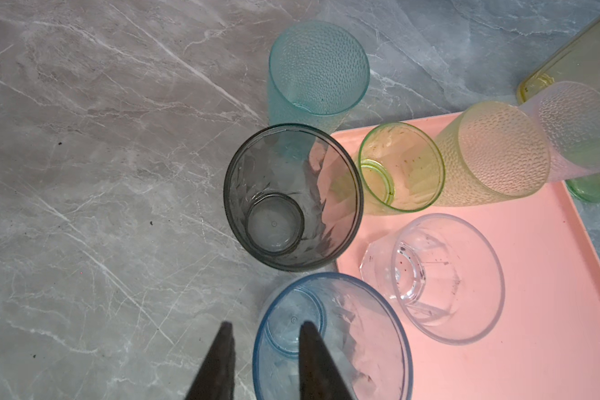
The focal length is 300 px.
To line up with the tray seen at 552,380, the gripper must shift right.
The tray lies ahead of the gripper tips, along the gripper axis, by 10.8 centimeters.
The pale blue tumbler seen at 319,65 lies to the gripper's right.
Along the gripper's pointing direction, the pale blue tumbler seen at 319,65 lies ahead of the fingertips by 18.1 centimeters.
